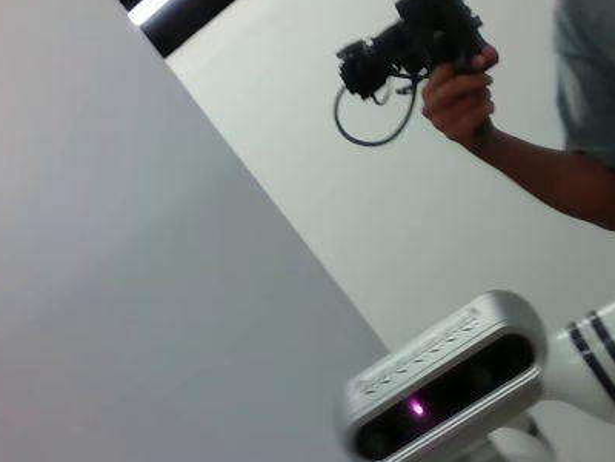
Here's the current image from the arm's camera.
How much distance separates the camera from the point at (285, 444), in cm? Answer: 85.4
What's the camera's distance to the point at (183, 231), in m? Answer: 0.905
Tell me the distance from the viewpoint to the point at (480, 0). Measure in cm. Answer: 268.6
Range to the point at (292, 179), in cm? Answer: 259.6
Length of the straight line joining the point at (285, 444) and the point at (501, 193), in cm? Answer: 173.8
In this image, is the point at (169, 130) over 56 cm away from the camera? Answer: Yes
